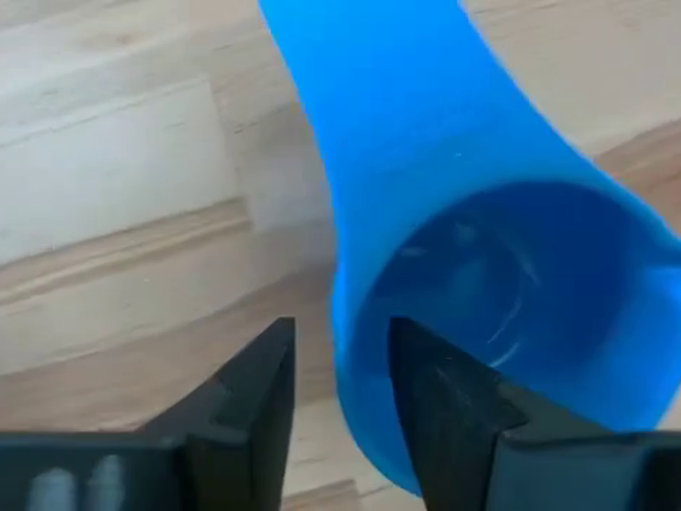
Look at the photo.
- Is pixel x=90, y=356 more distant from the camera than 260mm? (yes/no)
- no
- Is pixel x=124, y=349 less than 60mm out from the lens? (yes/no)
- no
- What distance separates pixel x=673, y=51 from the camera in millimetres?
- 132mm
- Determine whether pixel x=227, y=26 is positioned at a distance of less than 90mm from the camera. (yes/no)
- no
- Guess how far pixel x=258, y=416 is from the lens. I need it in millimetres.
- 61mm
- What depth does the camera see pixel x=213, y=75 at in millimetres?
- 114mm
